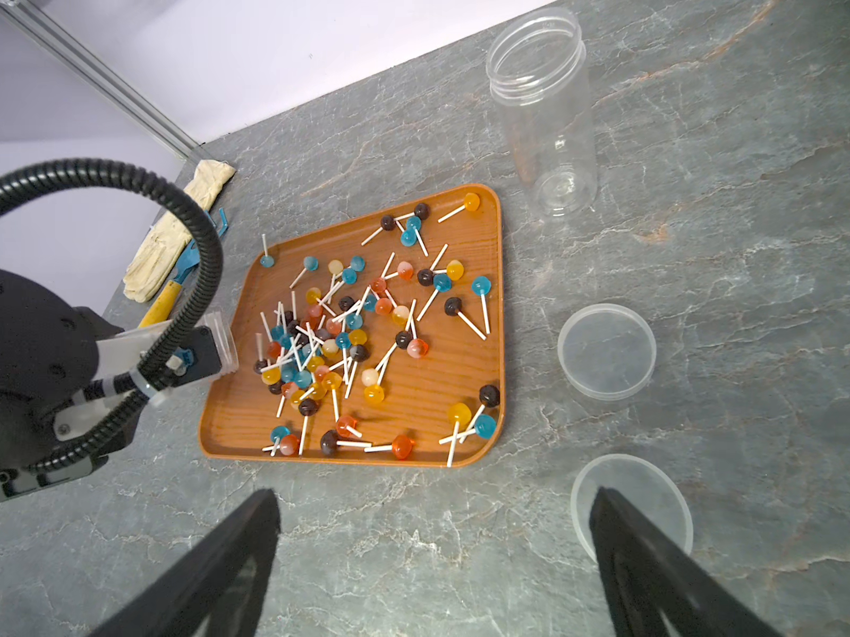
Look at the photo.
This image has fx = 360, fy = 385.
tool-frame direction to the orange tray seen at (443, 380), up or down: down
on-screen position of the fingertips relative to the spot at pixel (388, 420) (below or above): below
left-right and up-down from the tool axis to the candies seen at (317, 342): 10.6 centimeters to the left, then 8.2 centimeters down
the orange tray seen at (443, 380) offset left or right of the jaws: 0.7 centimeters to the right
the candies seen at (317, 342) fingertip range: 25.5 centimeters
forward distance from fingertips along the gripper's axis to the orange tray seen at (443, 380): 15.5 centimeters
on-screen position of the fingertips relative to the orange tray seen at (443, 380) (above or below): below
